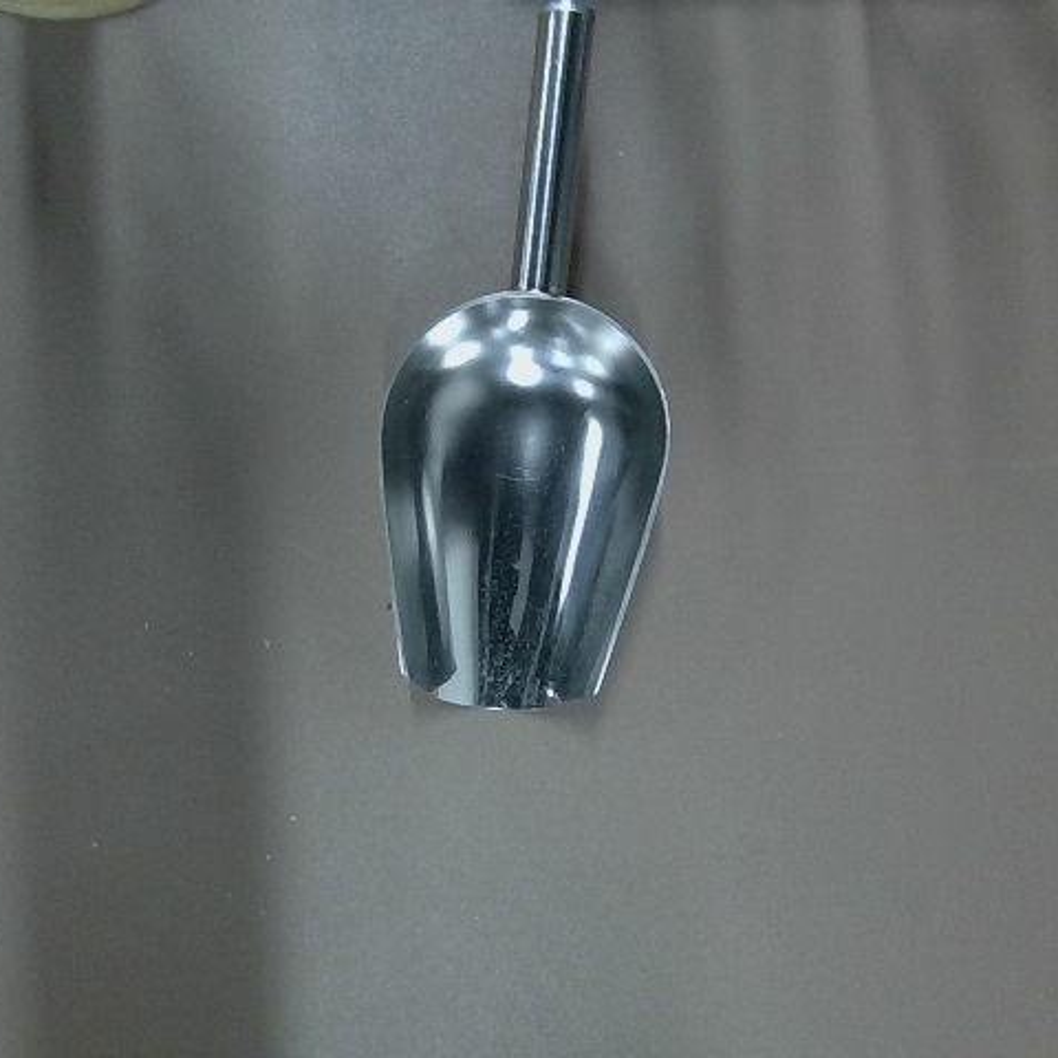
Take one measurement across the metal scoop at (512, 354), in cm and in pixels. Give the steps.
True size ≈ 7.7 cm
Edge pixels: (408, 354), (642, 354)
Size in pixels = 642 − 408 = 234 px
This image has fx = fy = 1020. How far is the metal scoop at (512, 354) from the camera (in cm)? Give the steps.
Distance from the camera = focal length × true size ÷ size in pixels = 1020 × 7.7 ÷ 234 = 33.6 cm
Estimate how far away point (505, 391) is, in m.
0.34
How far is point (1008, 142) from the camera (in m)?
0.40
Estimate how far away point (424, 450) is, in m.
0.34
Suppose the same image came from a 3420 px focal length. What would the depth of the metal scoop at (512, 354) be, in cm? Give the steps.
Distance from the camera = focal length × true size ÷ size in pixels = 3420 × 7.7 ÷ 234 = 112.5 cm
